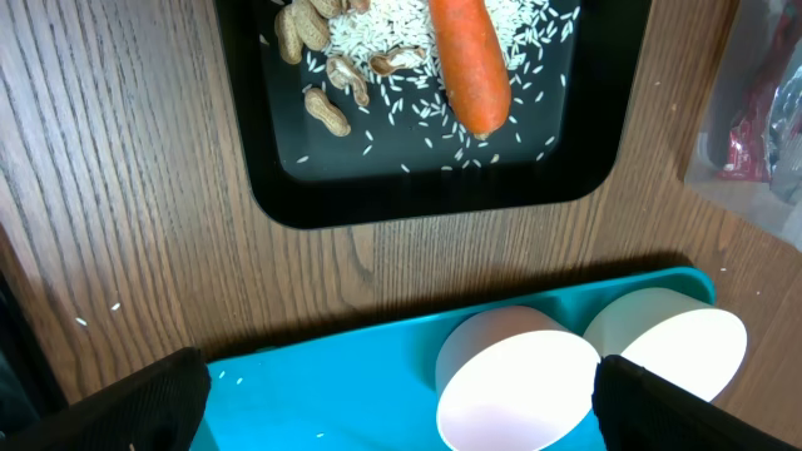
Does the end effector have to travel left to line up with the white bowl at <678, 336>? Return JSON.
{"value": false}
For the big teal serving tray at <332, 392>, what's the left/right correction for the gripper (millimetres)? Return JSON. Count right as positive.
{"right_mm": -51}
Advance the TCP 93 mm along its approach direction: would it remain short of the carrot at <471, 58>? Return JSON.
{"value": true}
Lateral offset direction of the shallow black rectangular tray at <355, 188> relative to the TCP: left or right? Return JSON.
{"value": "left"}
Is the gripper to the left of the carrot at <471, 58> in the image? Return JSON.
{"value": true}
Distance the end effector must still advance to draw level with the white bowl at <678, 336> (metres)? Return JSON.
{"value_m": 0.149}
